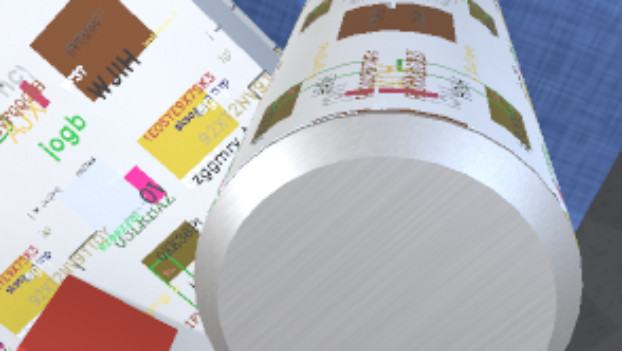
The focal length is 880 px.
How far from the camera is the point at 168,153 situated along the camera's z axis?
0.235 metres

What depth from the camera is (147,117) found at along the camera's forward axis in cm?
23.2

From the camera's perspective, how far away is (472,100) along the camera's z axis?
0.119m

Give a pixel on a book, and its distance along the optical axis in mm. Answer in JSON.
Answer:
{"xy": [3, 127], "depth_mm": 237}

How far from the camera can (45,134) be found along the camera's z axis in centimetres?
23.7

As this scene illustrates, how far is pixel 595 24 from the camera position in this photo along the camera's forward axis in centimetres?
23.0

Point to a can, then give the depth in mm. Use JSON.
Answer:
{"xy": [392, 212], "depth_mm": 110}
